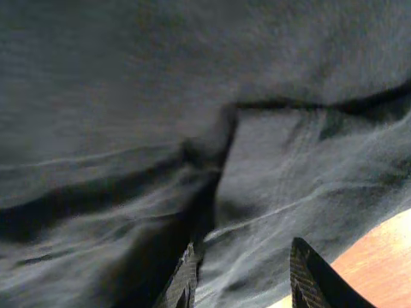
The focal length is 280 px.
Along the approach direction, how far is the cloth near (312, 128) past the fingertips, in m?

0.008 m

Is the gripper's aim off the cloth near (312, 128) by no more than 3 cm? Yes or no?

no

